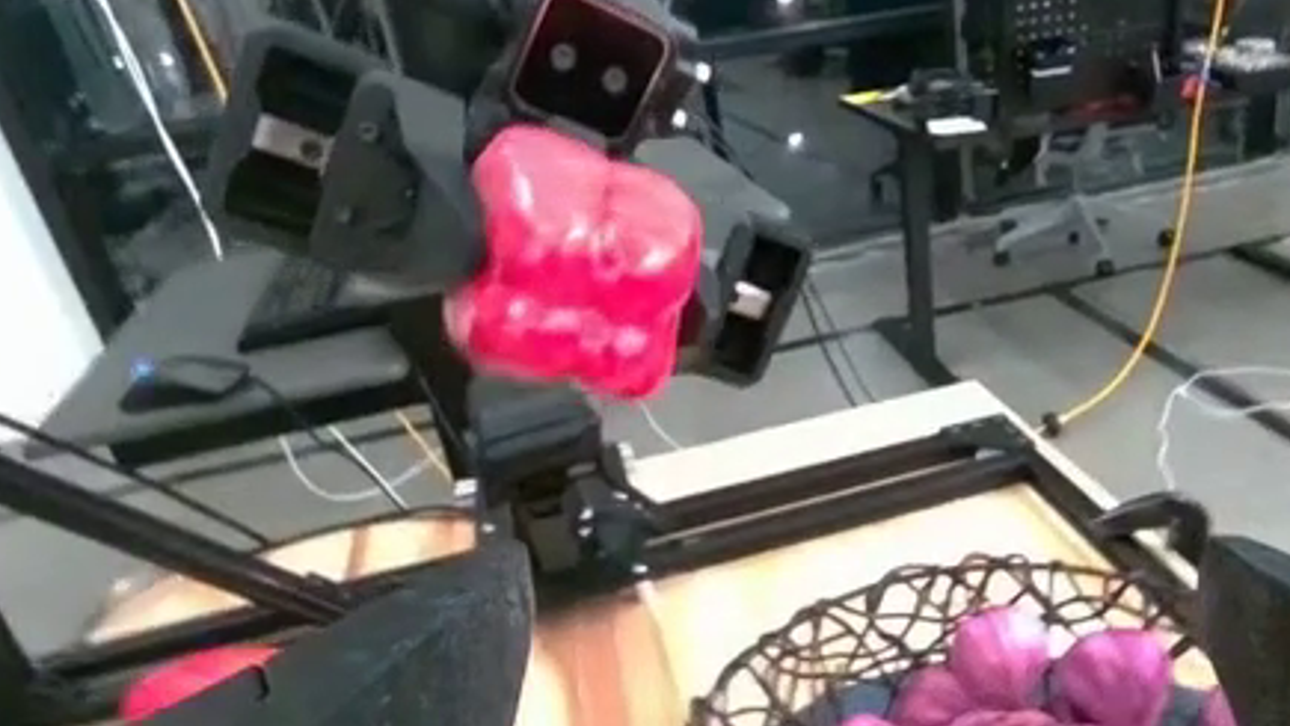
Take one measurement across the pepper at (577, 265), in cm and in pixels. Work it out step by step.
Physical size ≈ 6.2 cm
Endpoints: (554, 378), (601, 151)
Apparent size = √((601 - 554)² + (378 - 151)²) = 232 px
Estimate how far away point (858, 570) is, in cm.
68.8
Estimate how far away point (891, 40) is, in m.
3.627
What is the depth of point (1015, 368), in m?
2.885
